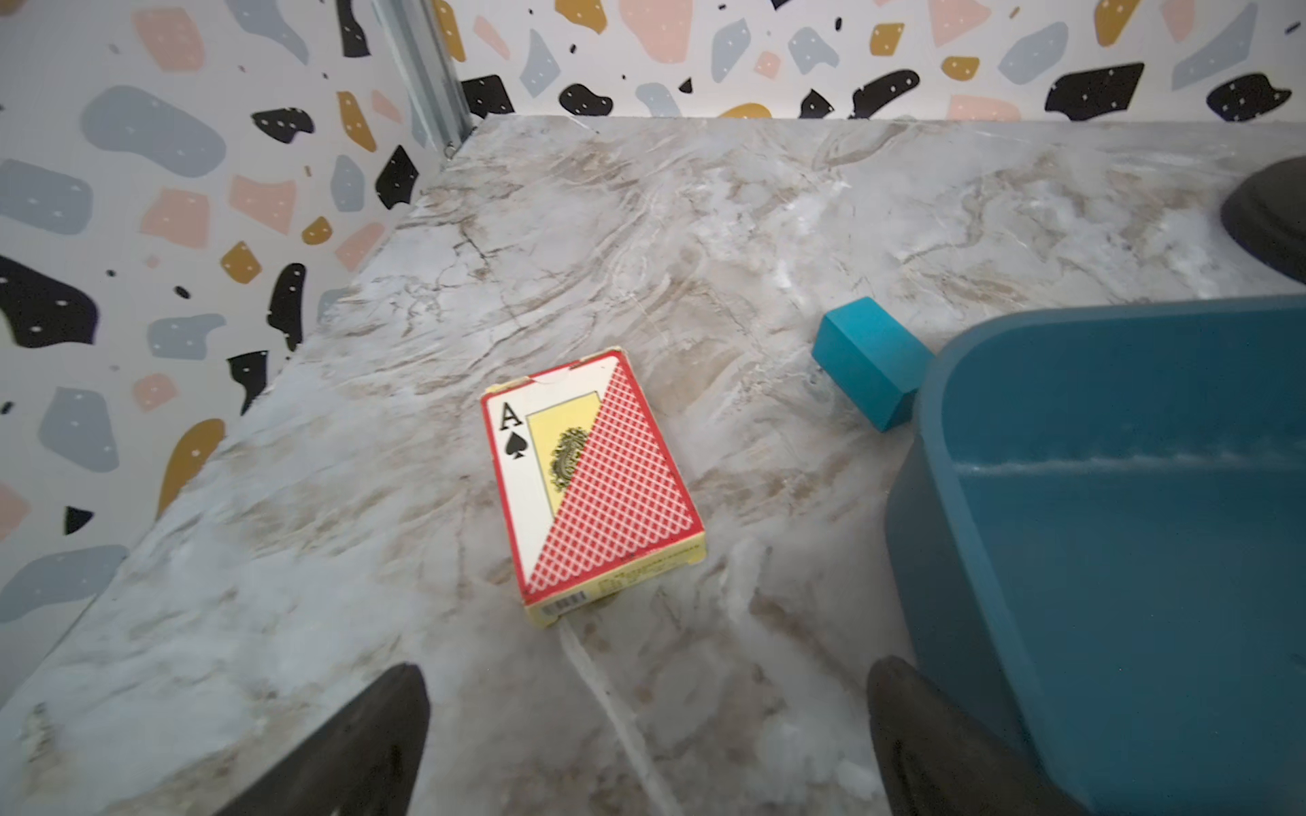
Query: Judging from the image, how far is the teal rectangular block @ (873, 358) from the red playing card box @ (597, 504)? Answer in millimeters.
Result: Around 126 mm
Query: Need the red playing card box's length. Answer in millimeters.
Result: Around 93 mm
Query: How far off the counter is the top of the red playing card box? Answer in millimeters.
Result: Around 21 mm
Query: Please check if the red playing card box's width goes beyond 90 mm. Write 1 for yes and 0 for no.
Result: 0
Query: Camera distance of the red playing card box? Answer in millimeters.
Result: Around 165 mm
